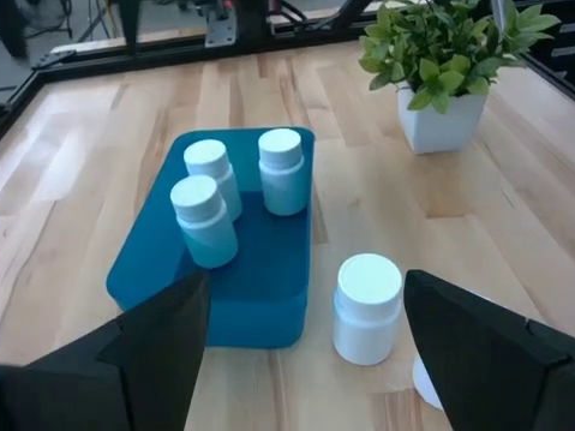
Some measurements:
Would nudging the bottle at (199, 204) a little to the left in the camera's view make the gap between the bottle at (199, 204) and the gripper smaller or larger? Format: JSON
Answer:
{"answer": "larger"}
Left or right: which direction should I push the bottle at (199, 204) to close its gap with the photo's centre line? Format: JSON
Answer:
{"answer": "right"}
